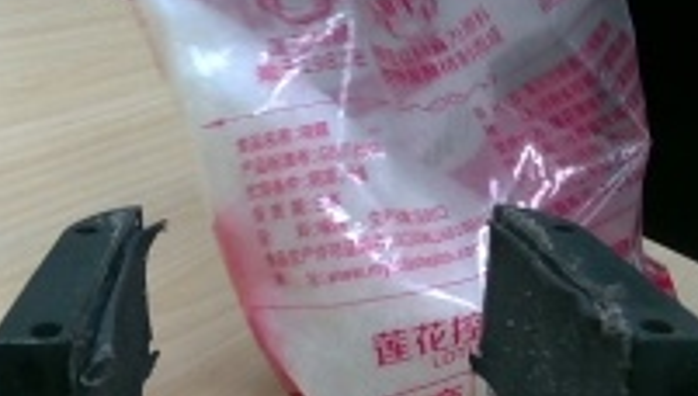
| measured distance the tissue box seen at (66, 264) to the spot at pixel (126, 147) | not visible |
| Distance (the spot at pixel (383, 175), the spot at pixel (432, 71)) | 2.7 cm |
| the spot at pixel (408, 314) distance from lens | 16.7 cm |
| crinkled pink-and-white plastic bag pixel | (394, 105) |
